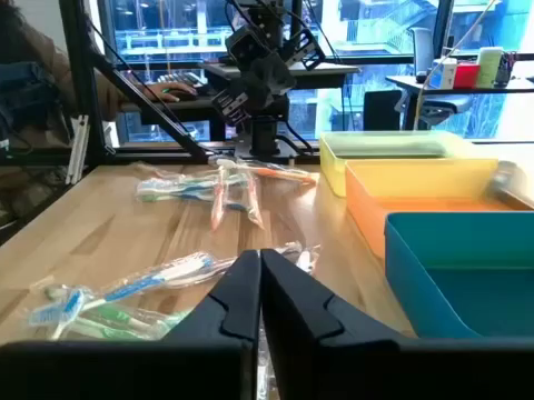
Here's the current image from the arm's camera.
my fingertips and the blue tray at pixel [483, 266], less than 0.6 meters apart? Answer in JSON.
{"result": true}
